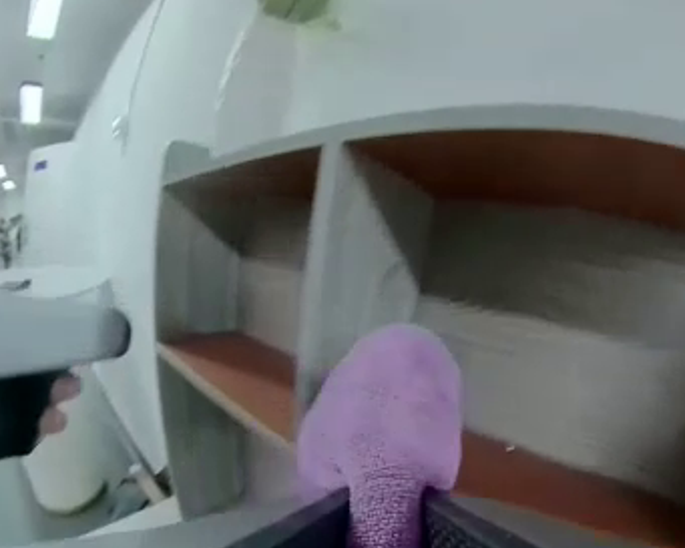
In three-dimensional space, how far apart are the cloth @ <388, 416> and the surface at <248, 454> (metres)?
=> ~0.503 metres
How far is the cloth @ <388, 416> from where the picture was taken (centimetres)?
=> ~10.0 centimetres
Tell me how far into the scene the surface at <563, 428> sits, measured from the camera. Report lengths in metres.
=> ~0.189 metres
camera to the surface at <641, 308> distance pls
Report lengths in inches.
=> ~6.4 inches
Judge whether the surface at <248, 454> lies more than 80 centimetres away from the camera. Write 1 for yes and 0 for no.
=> 0
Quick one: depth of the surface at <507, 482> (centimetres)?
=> ~16.3 centimetres
